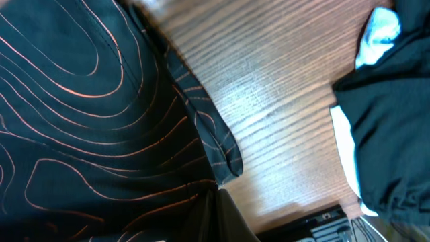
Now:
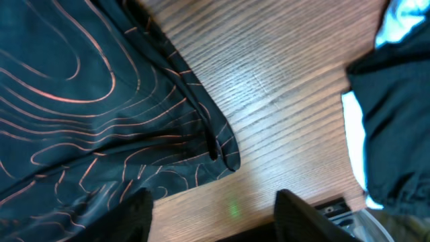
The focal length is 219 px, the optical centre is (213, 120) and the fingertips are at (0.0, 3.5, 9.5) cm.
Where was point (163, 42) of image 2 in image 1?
[179, 65]
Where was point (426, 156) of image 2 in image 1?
[409, 163]
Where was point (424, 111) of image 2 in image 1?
[403, 123]
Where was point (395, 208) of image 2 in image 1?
[387, 213]
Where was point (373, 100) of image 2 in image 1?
[357, 113]
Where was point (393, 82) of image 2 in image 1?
[373, 97]
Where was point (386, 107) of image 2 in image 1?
[369, 119]
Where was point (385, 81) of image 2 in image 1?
[366, 96]
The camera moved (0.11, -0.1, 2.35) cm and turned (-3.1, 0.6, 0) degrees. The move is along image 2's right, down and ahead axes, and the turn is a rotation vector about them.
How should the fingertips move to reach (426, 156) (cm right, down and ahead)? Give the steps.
In image 1: (409, 163)
Lens distortion: small
Without the rotation = (409, 163) rotated by (3.1, -0.6, 0) degrees = (403, 150)
Shift in x = 403 - 426 = -23 px
Pixels from centre = 403 - 213 = 190 px
Depth = (focal length * move right - pixels from centre * move ahead) / shift = (219 * 0.11 - 190 * 2.35) / (-23) = (24.09 - 446.5) / (-23) = -422.41 / (-23) = 18.4 cm
Right of the camera ~ 18.1 cm
Down from the camera ~ 3.1 cm
Offset = (right, down, depth) - fingertips = (18.1, 3.1, 18.4) - (0.0, 3.5, 9.5) = (18.1, -0.4, 8.9) cm
Is that point where the fingertips would close? no
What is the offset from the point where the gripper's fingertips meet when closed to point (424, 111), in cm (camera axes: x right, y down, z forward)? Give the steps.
In image 1: (403, 123)
Lens distortion: small
Without the rotation = (403, 123) rotated by (3.1, -0.6, 0) degrees = (399, 111)
Shift in x = 399 - 424 = -25 px
Pixels from centre = 399 - 213 = 186 px
Depth = (focal length * move right - pixels from centre * move ahead) / shift = (219 * 0.11 - 186 * 2.35) / (-25) = (24.09 - 437.1) / (-25) = -413.01 / (-25) = 16.5 cm
Right of the camera ~ 16.2 cm
Down from the camera ~ -0.6 cm
Offset = (right, down, depth) - fingertips = (16.2, -0.6, 16.5) - (0.0, 3.5, 9.5) = (16.2, -4.1, 7.0) cm
Is that point where the fingertips would close? no
